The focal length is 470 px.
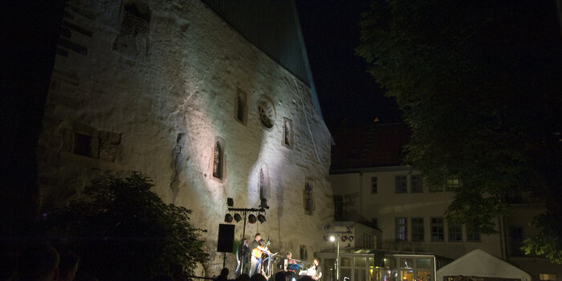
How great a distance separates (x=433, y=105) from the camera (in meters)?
11.8

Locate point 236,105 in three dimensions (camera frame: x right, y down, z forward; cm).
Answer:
(-147, -115, 1549)

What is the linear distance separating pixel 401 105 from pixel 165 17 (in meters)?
7.02

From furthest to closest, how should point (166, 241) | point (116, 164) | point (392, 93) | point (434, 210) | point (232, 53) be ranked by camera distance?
1. point (434, 210)
2. point (232, 53)
3. point (392, 93)
4. point (116, 164)
5. point (166, 241)

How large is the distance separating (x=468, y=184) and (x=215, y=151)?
726 centimetres

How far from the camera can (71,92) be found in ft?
33.4

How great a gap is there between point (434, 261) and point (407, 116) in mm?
10237

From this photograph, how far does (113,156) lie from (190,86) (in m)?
3.47

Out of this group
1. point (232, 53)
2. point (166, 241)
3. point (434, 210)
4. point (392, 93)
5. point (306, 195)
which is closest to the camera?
point (166, 241)

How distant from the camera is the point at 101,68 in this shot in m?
11.0

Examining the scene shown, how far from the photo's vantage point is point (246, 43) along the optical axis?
649 inches

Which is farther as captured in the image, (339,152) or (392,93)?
(339,152)

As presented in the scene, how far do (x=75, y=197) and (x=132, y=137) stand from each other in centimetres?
216

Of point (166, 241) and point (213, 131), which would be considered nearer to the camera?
point (166, 241)

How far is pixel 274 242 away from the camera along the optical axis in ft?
53.8

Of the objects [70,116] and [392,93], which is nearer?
[70,116]

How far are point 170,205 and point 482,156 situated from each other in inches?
285

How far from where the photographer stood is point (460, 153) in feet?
37.2

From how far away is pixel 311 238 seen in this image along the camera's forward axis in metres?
19.0

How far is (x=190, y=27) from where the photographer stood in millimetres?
13820

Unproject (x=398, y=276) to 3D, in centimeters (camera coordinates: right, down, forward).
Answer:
(525, 607, 2102)

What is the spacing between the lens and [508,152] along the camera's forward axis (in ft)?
35.0

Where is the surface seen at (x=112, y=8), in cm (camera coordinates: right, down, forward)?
(-411, -322, 1149)
